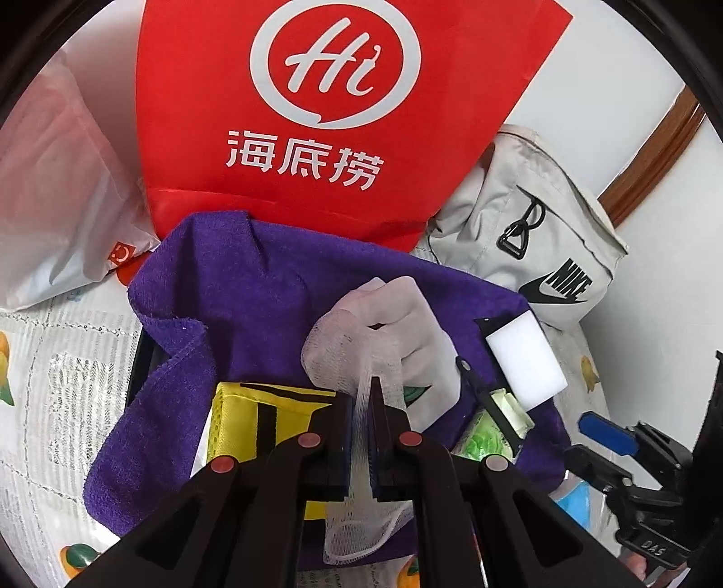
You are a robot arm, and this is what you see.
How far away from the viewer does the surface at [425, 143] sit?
Roughly 14.1 cm
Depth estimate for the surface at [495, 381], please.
Roughly 23.6 cm
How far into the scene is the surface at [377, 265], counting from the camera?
Roughly 21.2 cm
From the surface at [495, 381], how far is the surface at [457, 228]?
Roughly 15.5 cm
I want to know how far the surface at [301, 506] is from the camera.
Roughly 5.7 cm
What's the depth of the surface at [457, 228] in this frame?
Roughly 25.7 cm
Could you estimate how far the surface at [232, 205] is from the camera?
Roughly 16.7 cm
